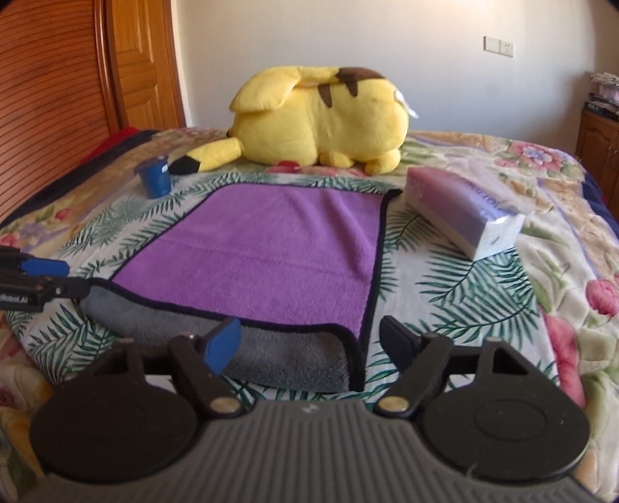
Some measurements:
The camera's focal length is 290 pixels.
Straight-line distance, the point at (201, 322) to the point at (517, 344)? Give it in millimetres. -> 281
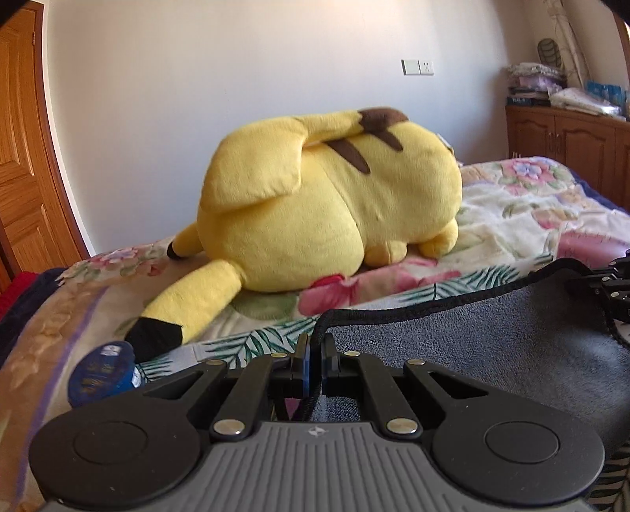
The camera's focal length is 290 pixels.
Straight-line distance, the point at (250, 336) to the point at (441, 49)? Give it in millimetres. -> 1642
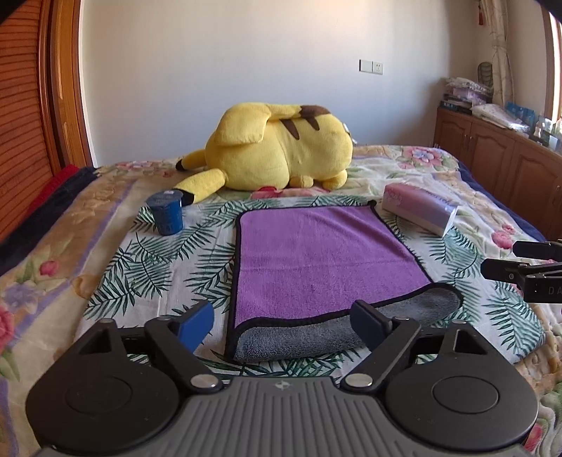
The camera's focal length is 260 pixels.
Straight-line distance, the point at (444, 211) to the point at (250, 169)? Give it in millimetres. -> 439
